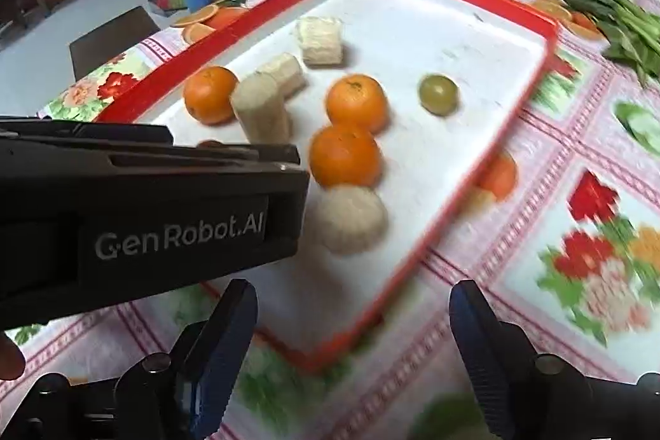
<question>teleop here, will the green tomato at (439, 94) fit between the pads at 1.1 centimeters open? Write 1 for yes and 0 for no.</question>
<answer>0</answer>
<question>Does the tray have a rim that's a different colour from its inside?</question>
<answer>Yes, the rim is red.</answer>
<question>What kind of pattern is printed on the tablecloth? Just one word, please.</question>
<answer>Floral</answer>
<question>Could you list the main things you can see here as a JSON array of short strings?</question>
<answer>["tray", "round orange fruits", "small round green fruit", "pale chunky pieces", "tablecloth", "leafy greens", "black gripper"]</answer>
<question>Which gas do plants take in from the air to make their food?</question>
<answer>Carbon dioxide</answer>
